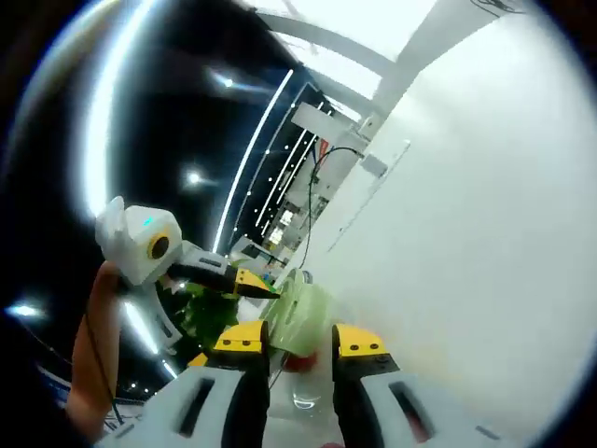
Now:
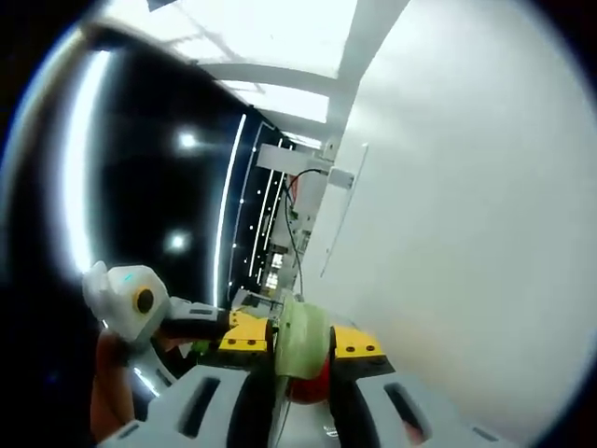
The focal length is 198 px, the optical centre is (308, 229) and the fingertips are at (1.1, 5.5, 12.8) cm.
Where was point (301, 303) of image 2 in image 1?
[310, 284]
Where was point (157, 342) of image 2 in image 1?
[160, 284]
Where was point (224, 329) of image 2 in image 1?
[228, 284]
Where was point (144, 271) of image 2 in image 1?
[166, 218]
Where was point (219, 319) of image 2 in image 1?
[226, 274]
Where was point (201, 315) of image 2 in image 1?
[210, 265]
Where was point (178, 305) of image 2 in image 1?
[189, 251]
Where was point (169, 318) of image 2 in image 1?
[178, 263]
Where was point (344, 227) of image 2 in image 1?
[364, 214]
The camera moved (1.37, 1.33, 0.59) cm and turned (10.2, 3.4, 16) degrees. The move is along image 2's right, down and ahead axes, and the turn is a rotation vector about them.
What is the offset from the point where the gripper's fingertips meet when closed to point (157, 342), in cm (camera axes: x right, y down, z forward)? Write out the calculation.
Same point in image 1: (160, 284)
Lens distortion: too large to triangulate
Depth ≈ 14.4 cm
Right of the camera ≈ -17.0 cm
Down from the camera ≈ 12.6 cm
Offset = (right, down, depth) - fingertips = (-17.0, 12.6, 14.4) - (1.1, 5.5, 12.8) = (-18.1, 7.1, 1.6) cm
Between the fingers? no
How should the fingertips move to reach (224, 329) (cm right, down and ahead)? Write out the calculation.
Same point in image 1: (228, 284)
Lens distortion: too large to triangulate
Depth ≈ 17.1 cm
Right of the camera ≈ -8.7 cm
Down from the camera ≈ 10.3 cm
Offset = (right, down, depth) - fingertips = (-8.7, 10.3, 17.1) - (1.1, 5.5, 12.8) = (-9.8, 4.8, 4.3) cm
Between the fingers? no
